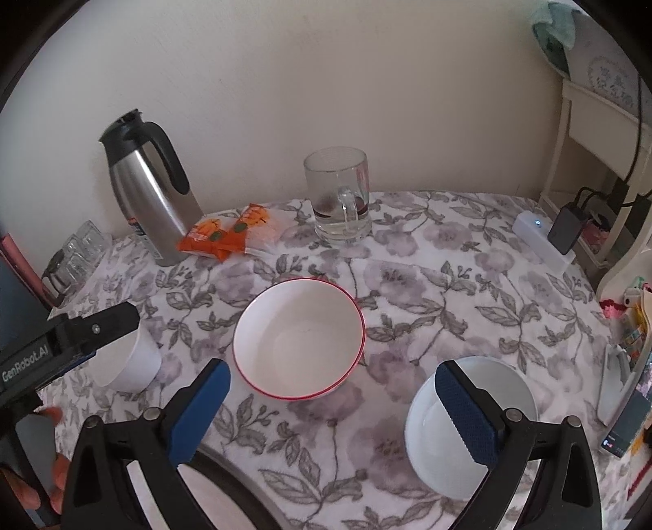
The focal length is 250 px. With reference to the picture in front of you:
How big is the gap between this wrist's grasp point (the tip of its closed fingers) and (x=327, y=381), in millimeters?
115

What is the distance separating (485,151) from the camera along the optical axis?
351 mm

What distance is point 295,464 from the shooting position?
0.18 meters

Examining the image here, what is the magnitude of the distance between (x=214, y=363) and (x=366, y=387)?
16.3 centimetres

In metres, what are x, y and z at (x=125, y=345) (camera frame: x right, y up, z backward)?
(-0.311, -0.088, -0.277)

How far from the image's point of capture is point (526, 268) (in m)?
0.27

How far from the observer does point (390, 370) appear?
229mm

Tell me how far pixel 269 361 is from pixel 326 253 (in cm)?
16.0

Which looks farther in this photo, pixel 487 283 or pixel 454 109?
pixel 454 109

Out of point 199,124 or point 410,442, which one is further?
point 199,124

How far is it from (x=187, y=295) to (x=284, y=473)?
0.893 ft

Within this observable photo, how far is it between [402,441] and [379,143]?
0.43 meters

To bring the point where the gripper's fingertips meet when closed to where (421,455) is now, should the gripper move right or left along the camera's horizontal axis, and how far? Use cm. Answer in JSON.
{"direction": "right", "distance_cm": 6.8}

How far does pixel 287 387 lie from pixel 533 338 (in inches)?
11.04

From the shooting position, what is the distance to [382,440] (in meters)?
0.19

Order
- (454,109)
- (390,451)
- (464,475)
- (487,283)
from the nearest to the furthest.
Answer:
(464,475)
(390,451)
(487,283)
(454,109)

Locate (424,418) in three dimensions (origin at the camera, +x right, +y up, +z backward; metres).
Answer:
(0.077, -0.107, -0.175)

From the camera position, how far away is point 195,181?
16.89 inches

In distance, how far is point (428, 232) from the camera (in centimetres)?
33.5

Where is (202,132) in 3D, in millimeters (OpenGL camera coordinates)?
(-235, 285, -351)

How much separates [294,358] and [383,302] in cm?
11.5

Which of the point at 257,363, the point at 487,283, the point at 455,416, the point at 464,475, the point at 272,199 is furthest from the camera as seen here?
the point at 272,199

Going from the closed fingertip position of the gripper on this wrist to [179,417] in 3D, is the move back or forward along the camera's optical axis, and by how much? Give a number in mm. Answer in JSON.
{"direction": "back", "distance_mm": 65}

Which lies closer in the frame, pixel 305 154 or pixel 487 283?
pixel 487 283

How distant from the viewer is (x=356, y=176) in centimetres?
27.1

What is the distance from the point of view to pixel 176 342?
0.28 meters

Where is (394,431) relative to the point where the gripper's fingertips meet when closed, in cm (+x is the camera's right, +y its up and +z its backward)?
(5.6, -9.2, -6.3)
